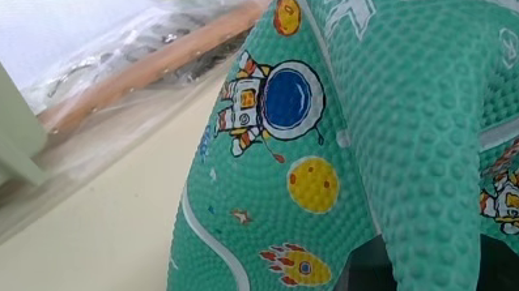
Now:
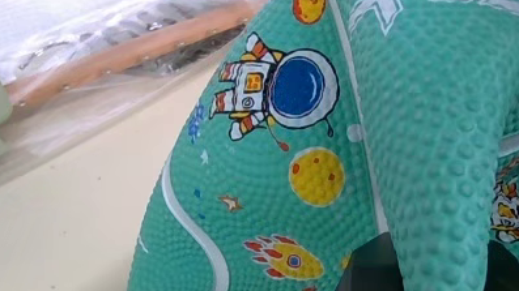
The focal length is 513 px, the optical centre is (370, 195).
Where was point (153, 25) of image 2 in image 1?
[168, 37]
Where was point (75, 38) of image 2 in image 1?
[96, 60]
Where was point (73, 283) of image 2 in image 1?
out of view
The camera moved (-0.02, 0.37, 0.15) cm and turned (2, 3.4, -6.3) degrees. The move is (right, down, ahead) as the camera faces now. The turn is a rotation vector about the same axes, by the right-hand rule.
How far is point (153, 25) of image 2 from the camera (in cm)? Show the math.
Same point in image 1: (168, 37)
Lens distortion: small
Corrected for the turn = (168, 37) rotated by (-2, -3.4, 6.3) degrees = (153, 30)
Parallax in y = 30 - 25 = 5 px, too small to triangulate
Estimated depth ≈ 46.6 cm
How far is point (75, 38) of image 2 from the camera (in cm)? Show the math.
Same point in image 1: (96, 60)
Lens distortion: small
Corrected for the turn = (96, 60) rotated by (-2, -3.4, 6.3) degrees = (75, 43)
Parallax in y = 43 - 38 = 5 px, too small to triangulate
Estimated depth ≈ 44.7 cm
